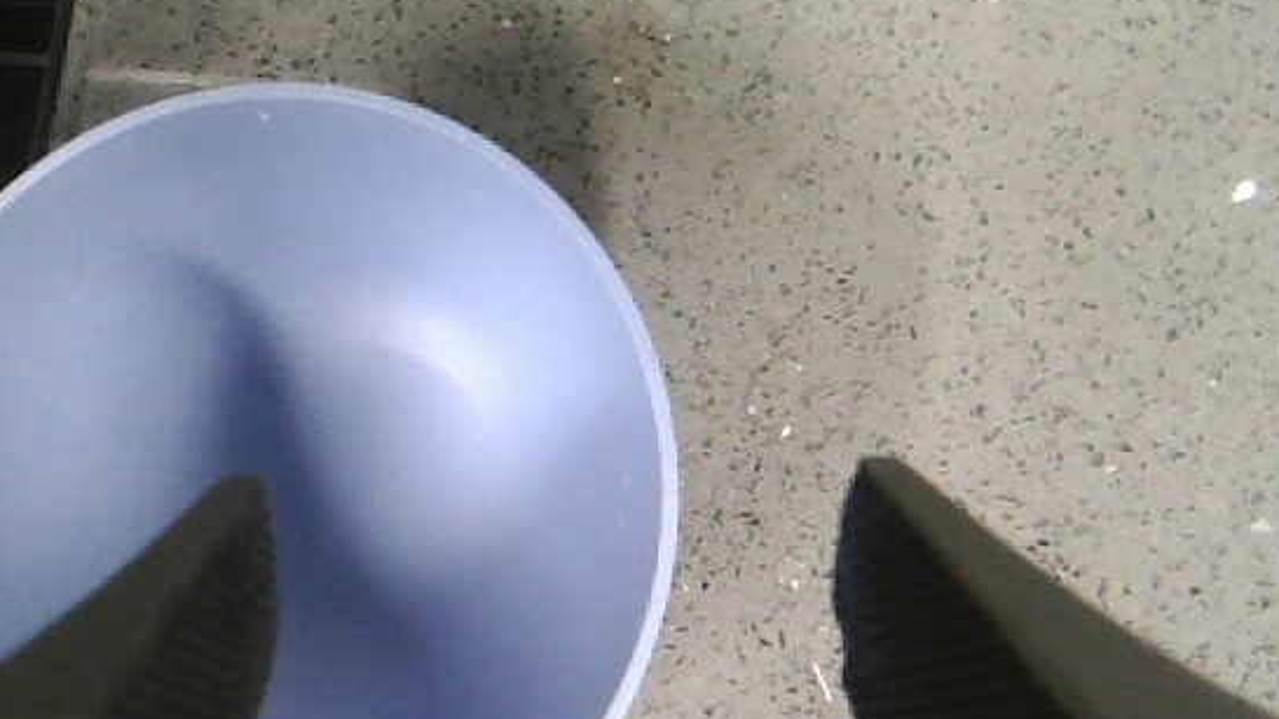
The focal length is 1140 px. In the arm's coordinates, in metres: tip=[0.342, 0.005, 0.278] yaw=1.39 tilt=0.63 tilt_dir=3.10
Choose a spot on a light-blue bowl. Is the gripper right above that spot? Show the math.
Light-blue bowl: at (305, 286)
Where the gripper would land: (624, 548)
Offset right in the image: about -0.071 m
Offset up in the image: about 0.058 m
Image right, in the arm's axes = (cos(yaw), sin(yaw)) = (cos(1.39), sin(1.39)) = (0.180, 0.984)
Image up, in the arm's axes = (-sin(yaw), cos(yaw)) = (-0.984, 0.180)
Move = offset right * image right + offset up * image up = -0.071 * (0.180, 0.984) + 0.058 * (-0.984, 0.180) = (-0.070, -0.059) m
New position = tip + move = (0.342, 0.005) + (-0.070, -0.059) = (0.272, -0.054) m
Distance to move = sqrt((-0.070)^2 + (-0.059)^2) = 0.092 m
Lined up (within 0.02 m)? 0.092 >= 0.02, so no
